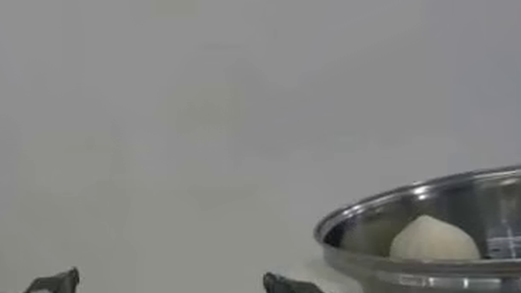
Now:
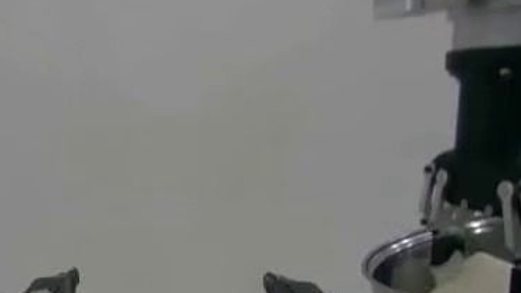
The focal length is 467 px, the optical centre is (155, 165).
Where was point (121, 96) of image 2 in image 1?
[94, 72]
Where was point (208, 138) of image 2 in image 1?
[180, 111]
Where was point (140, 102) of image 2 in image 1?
[114, 77]
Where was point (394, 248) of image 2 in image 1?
[345, 214]
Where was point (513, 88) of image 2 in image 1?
moved
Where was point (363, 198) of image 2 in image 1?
[328, 169]
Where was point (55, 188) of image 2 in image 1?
[32, 163]
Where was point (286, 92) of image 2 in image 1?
[256, 66]
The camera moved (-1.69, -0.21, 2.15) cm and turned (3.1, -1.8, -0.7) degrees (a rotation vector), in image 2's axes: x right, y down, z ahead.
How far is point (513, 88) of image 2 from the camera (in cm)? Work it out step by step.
Same point in image 1: it moved, so can't triangulate
Depth ≈ 28.9 cm
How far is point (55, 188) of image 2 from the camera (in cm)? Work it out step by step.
Same point in image 1: (32, 163)
Lens distortion: small
Corrected for the turn = (32, 163) rotated by (-3.1, 1.8, 0.7) degrees = (47, 187)
Shift in x = 47 - 55 = -8 px, too small to triangulate
Depth ≈ 71.5 cm
